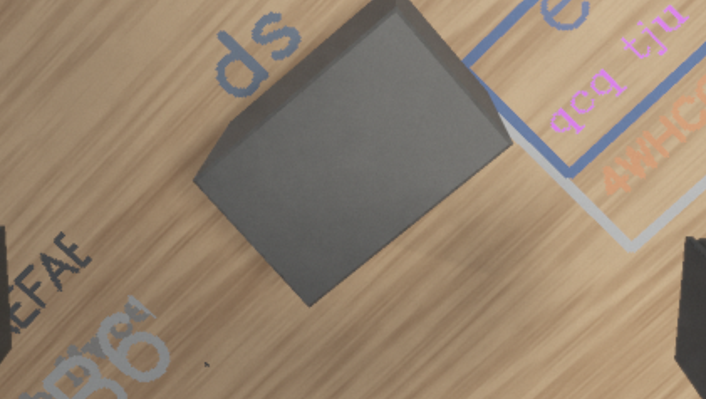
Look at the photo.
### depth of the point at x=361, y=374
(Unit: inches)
around 12.3 inches

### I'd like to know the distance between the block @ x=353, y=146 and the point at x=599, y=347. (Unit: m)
around 0.119 meters

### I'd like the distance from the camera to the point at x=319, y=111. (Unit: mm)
around 228 millimeters

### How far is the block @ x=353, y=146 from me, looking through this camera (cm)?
around 23.0 centimeters

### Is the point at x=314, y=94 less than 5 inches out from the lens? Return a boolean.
false

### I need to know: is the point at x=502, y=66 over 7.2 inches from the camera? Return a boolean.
true

